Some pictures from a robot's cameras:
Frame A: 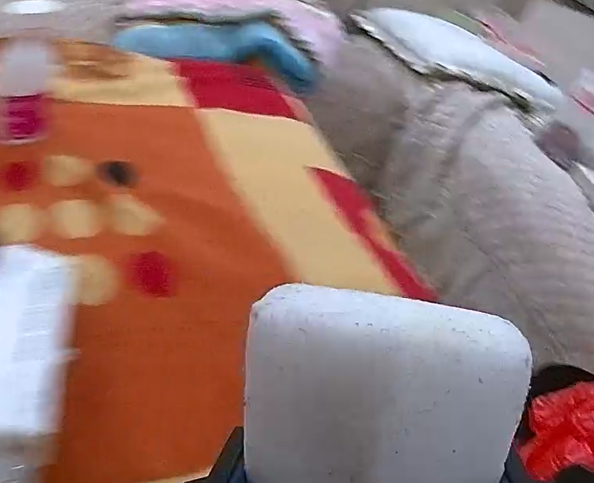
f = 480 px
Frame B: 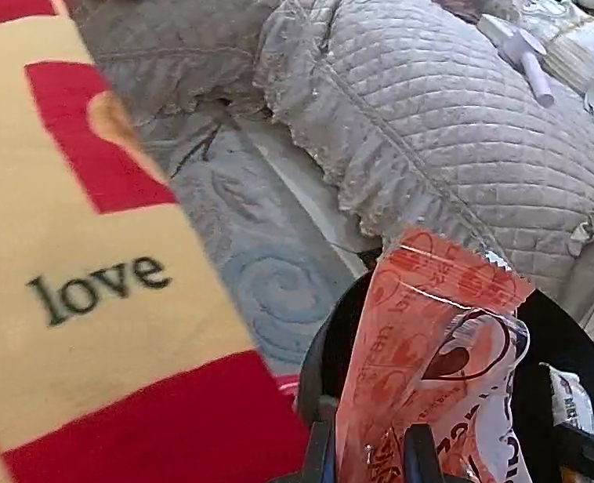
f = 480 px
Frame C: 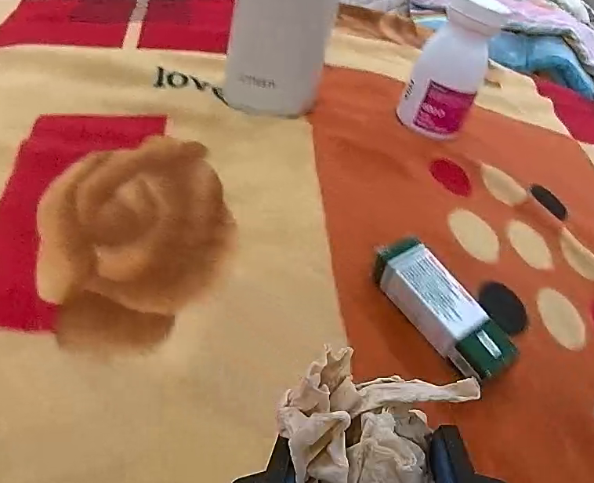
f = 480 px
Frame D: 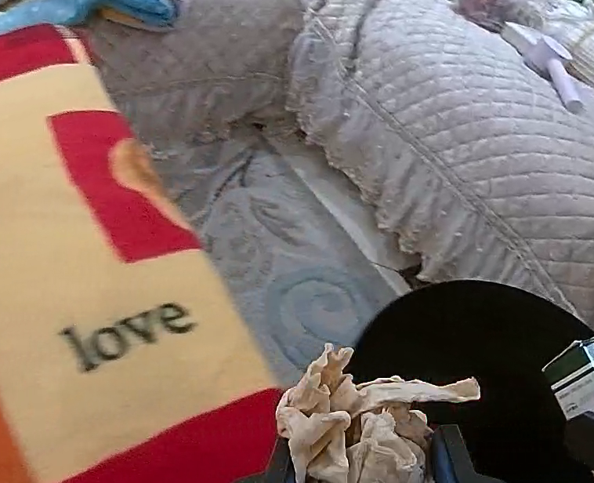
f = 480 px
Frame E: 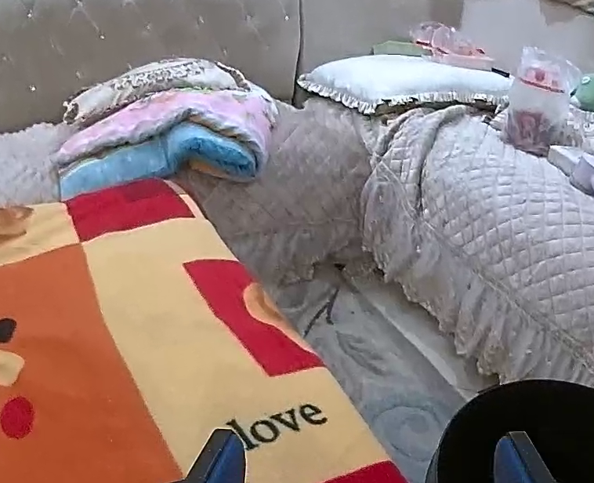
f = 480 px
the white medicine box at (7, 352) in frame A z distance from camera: 0.169 m
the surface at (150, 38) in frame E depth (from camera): 1.393 m
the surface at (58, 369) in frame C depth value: 0.170 m
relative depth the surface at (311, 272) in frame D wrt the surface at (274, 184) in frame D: -0.166 m
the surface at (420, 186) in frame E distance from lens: 1.100 m
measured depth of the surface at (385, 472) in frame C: 0.090 m
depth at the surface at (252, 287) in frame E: 0.402 m
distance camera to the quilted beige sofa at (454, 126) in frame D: 0.758 m
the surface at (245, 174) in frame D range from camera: 1.098 m
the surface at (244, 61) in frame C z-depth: 0.284 m
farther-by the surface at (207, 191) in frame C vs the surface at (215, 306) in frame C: 0.047 m
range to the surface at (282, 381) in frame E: 0.299 m
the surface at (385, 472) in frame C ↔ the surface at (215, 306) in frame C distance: 0.125 m
